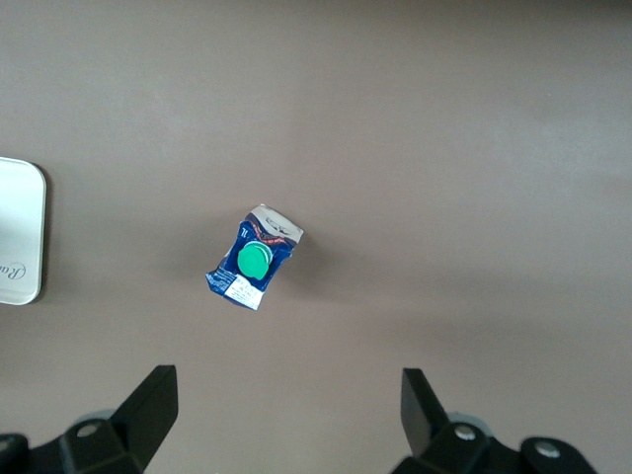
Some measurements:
How far is the milk at column 255, row 260 from me, looking through this camera?
370 mm

Estimate the true distance between the tray at column 21, row 231 and the milk at column 255, row 260.
431 mm

Kindly provide the distance between pixel column 426, row 196 and pixel column 317, row 239.
170 mm

